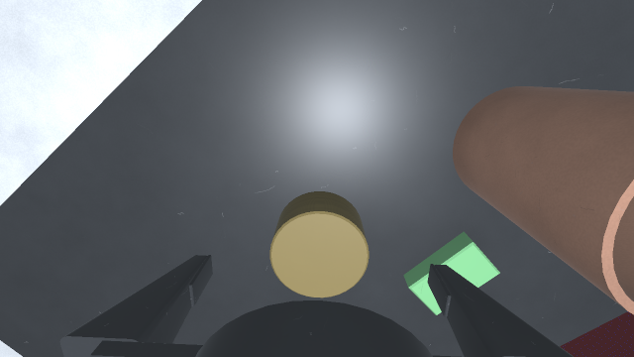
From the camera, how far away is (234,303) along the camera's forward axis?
0.23 m

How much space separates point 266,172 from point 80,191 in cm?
12.1

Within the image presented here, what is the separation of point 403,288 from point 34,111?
0.26 metres

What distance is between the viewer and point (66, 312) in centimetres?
23.2

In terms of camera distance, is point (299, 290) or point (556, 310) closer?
point (299, 290)

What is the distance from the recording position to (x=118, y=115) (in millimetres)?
185

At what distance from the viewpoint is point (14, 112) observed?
186 mm

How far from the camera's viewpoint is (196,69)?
0.579 feet

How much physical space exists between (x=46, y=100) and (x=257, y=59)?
0.419 ft

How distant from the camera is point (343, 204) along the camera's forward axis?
186 mm

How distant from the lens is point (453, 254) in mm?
195

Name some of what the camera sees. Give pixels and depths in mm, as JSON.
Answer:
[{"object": "mug", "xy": [560, 175], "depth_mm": 104}, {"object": "block", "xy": [459, 260], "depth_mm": 194}, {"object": "cylinder", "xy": [319, 245], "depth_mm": 173}]

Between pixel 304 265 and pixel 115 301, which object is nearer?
pixel 304 265

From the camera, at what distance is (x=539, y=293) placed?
0.22 meters

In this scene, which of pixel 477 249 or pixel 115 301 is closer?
pixel 477 249

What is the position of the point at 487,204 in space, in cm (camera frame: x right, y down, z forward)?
(10.8, 1.7, 19.9)

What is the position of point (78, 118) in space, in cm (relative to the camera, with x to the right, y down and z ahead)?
(-14.2, -3.6, 18.7)

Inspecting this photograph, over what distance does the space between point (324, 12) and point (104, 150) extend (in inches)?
6.06
